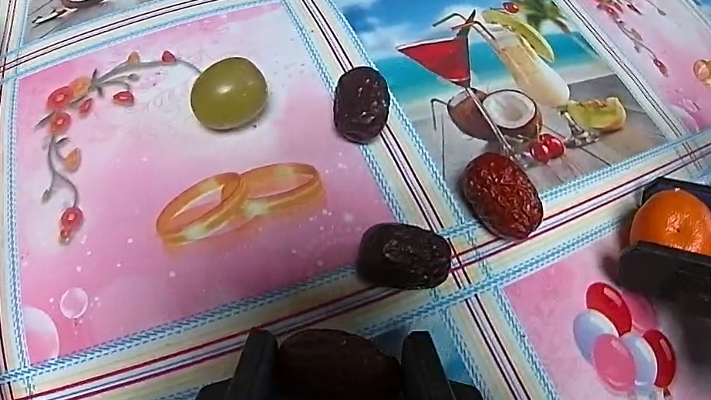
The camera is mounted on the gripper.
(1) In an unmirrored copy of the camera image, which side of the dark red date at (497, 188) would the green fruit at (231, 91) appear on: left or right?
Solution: Left.
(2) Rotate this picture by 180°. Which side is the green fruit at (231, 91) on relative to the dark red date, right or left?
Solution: Right.
